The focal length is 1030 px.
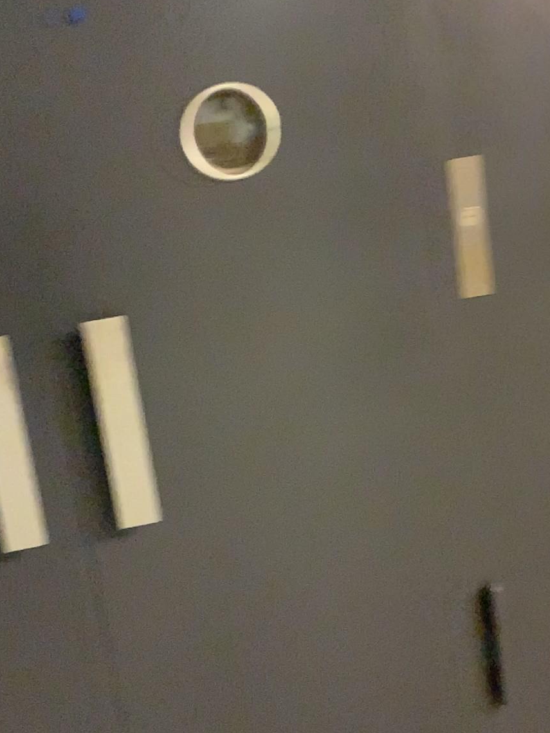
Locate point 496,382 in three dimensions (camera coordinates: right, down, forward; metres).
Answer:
(0.49, 0.04, 2.28)

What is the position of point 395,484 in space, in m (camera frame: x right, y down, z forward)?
(0.27, 0.26, 2.29)

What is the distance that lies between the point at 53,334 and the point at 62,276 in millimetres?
122

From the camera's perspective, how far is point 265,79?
6.78ft

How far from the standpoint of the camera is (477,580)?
2.37 m

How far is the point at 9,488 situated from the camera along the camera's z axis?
2.12m

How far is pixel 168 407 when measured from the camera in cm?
218

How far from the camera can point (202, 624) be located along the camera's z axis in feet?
7.49

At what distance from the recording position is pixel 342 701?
2.38 metres

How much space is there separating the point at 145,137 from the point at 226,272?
1.05 feet

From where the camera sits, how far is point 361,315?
2198 mm

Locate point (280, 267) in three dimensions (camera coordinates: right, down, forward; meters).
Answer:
(0.01, -0.21, 2.15)

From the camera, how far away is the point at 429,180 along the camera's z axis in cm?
216

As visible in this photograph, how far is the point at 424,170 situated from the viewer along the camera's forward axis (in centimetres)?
216

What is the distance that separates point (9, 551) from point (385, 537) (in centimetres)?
82
